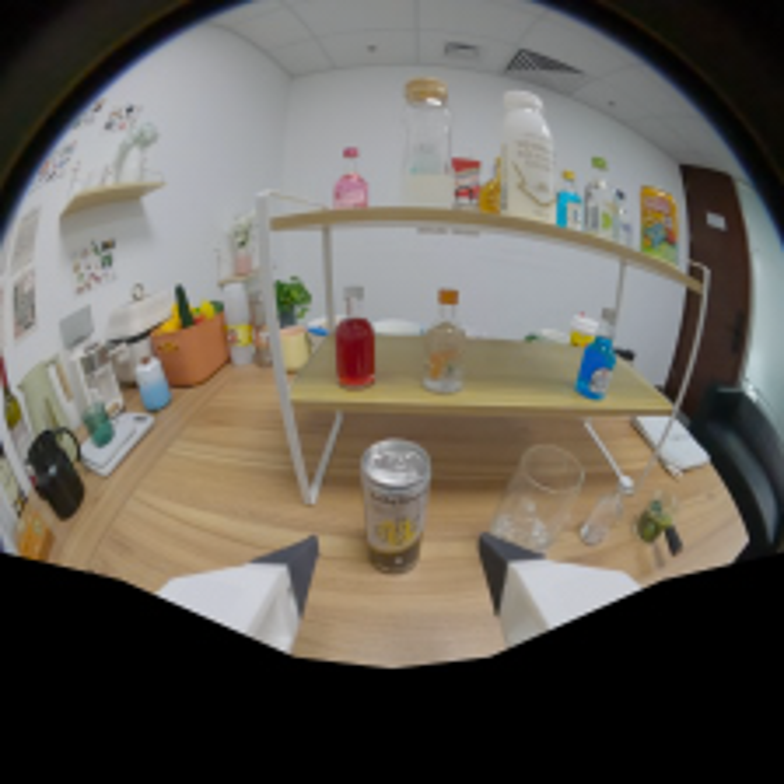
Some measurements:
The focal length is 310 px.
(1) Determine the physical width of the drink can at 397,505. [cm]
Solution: Approx. 4.6 cm.
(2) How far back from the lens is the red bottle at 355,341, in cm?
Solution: Approx. 27.7 cm.
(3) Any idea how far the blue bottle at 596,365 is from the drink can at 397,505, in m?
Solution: Approx. 0.245 m.
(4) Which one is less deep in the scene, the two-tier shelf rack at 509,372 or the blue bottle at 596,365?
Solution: The blue bottle.
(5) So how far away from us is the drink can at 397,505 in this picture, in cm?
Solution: Approx. 21.7 cm.
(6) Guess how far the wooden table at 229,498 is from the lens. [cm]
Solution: Approx. 36.1 cm.
